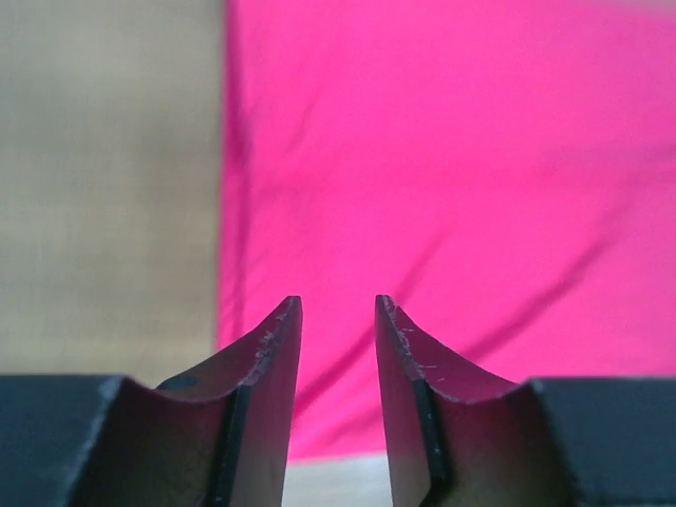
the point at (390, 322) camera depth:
11 centimetres.
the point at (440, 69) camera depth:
25 centimetres.
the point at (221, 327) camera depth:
22 centimetres.
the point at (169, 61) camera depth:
21 centimetres.
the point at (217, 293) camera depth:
22 centimetres.
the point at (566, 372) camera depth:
29 centimetres.
